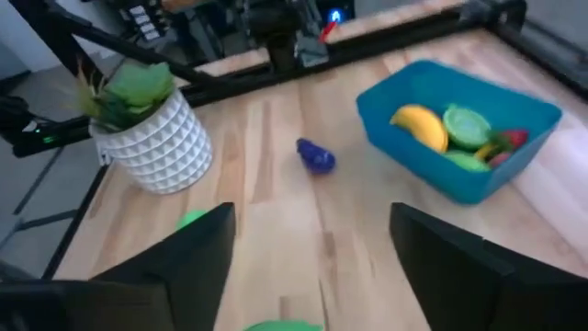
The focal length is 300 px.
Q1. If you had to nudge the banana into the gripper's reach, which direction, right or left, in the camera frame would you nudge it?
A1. left

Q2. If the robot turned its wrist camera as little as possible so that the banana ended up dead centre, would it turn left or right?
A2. right

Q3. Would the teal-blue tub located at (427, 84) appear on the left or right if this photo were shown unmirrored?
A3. right

